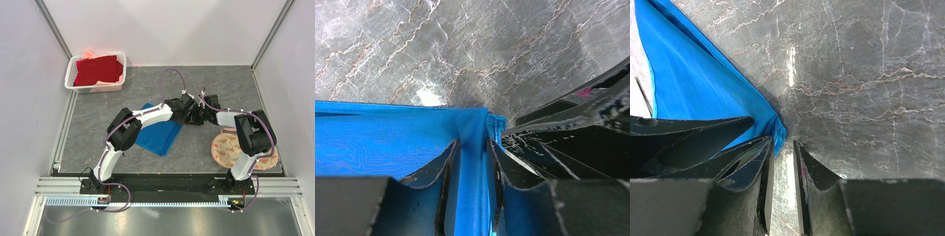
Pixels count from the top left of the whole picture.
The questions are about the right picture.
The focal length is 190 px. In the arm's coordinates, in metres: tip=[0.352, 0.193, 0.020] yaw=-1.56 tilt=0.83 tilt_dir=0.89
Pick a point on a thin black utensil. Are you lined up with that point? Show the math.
Thin black utensil: pixel (645, 98)
Spot straight below the gripper: (791, 141)
Gap right in the image ≈ -0.389 m
Gap up in the image ≈ -0.030 m (measured parallel to the ground, though from here the point appears above the landing spot)
Image right, in the arm's axes = (cos(yaw), sin(yaw)) = (cos(-1.56), sin(-1.56)) = (0.011, -1.000)
Image up, in the arm's axes = (-sin(yaw), cos(yaw)) = (1.000, 0.011)
Move = gap right × image right + gap up × image up = -0.389 × (0.011, -1.000) + (-0.030) × (1.000, 0.011) = (-0.034, 0.389) m
Target = tip + move = (0.352, 0.193) + (-0.034, 0.389) = (0.318, 0.582) m
Distance to move = √((-0.034)² + 0.389²) = 0.390 m
Lined up (within 0.02 m)? 0.390 ≥ 0.02, so no
